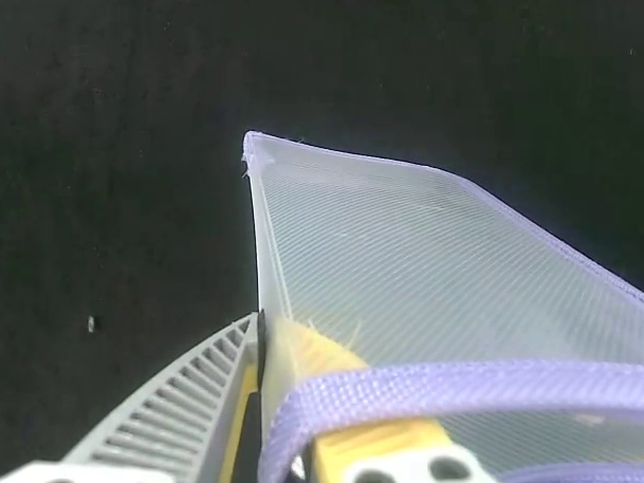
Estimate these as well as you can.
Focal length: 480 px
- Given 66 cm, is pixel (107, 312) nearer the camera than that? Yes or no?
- yes
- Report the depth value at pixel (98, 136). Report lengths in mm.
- 277 mm
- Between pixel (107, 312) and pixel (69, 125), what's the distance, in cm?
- 11.0 cm
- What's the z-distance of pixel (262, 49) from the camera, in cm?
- 29.2 cm
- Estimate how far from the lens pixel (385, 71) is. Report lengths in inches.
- 11.8 in
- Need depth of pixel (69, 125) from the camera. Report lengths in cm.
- 27.6 cm
